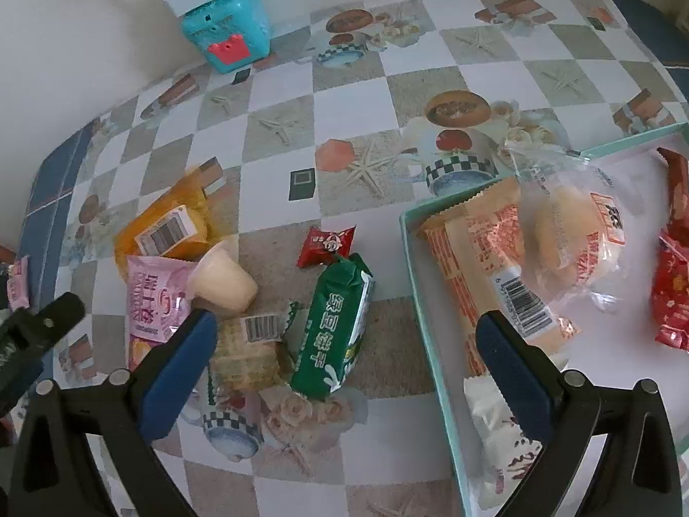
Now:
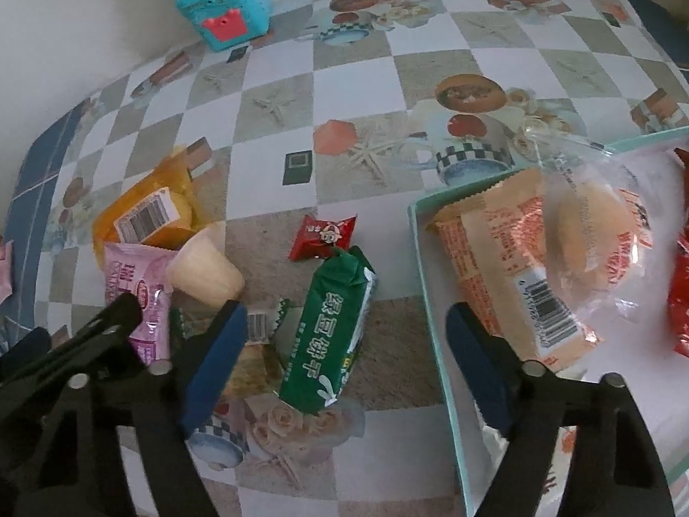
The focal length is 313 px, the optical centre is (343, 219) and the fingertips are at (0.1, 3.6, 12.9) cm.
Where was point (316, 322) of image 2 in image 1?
[321, 319]
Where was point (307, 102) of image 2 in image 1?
[308, 123]
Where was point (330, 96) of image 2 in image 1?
[329, 116]
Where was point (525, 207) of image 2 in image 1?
[502, 214]
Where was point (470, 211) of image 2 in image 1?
[453, 219]
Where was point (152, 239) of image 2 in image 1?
[173, 252]
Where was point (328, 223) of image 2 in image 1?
[330, 233]
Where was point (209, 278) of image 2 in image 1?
[226, 285]
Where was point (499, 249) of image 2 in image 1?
[477, 251]
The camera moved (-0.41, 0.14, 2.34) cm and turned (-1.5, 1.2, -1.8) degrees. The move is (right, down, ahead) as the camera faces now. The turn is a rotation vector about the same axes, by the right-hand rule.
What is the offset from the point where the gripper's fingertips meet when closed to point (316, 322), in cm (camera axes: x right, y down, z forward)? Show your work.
In image 1: (321, 319)
Lens distortion: too large to triangulate
Depth ≈ 12.7 cm
Right of the camera = (x - centre x) · depth / focal length = (316 - 343) · 12.7 / 313 = -1.1 cm
Down from the camera = (y - centre y) · depth / focal length = (322 - 219) · 12.7 / 313 = 4.2 cm
Offset = (right, down, depth) - fingertips = (-1.1, 4.2, 12.7) - (0.1, 3.6, 12.9) = (-1.2, 0.6, -0.2) cm
Between the fingers? yes
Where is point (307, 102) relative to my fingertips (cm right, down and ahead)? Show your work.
In image 1: (308, 123)
Lens distortion: too large to triangulate
Depth ≈ 22.7 cm
Right of the camera ≈ -2.8 cm
Down from the camera ≈ -8.9 cm
Offset = (right, down, depth) - fingertips = (-2.8, -8.9, 22.7) - (0.1, 3.6, 12.9) = (-2.9, -12.5, 9.8) cm
Between the fingers? no
